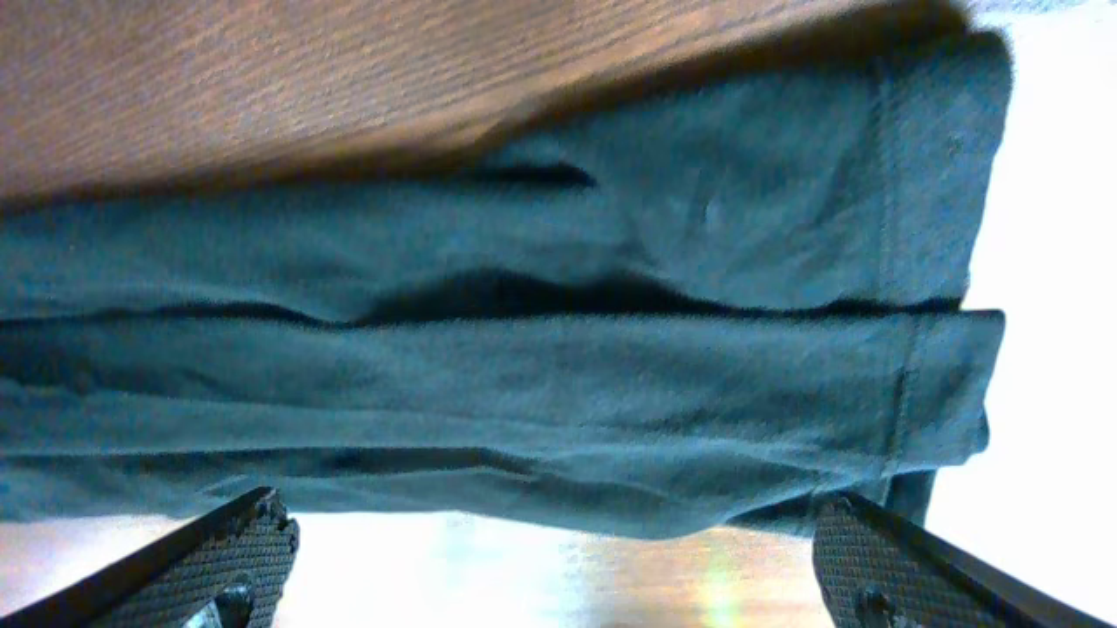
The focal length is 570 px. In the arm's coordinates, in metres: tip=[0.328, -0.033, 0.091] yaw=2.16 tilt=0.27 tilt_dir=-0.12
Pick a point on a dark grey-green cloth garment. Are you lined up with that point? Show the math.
Dark grey-green cloth garment: pixel (622, 334)
Where the gripper would land: (611, 245)
Gap right in the picture ≈ 0.006 m
Gap up in the picture ≈ -0.028 m
Picture right, in the arm's axes = (cos(yaw), sin(yaw)) = (cos(2.16), sin(2.16)) = (-0.556, 0.831)
Picture up, in the arm's axes = (-sin(yaw), cos(yaw)) = (-0.831, -0.556)
Move = gap right × picture right + gap up × picture up = 0.006 × (-0.556, 0.831) + (-0.028) × (-0.831, -0.556) = (0.020, 0.021) m
Target = tip + move = (0.328, -0.033) + (0.020, 0.021) = (0.348, -0.012) m
Length of the move = √(0.020² + 0.021²) = 0.029 m
Lined up (within 0.02 m)? 0.029 ≥ 0.02, so no
